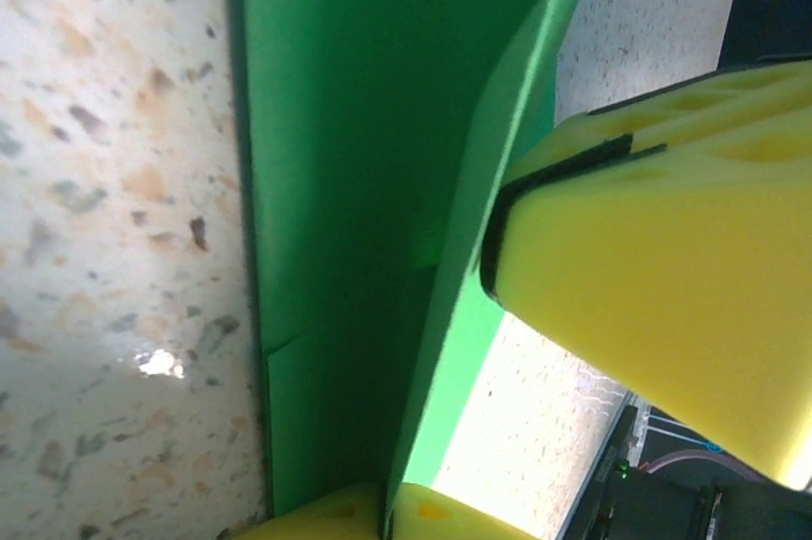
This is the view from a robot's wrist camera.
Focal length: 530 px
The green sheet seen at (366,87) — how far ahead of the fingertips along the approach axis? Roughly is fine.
6 millimetres.
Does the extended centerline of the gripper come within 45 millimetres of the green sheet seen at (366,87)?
No.
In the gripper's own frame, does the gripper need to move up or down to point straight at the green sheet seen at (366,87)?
Up.
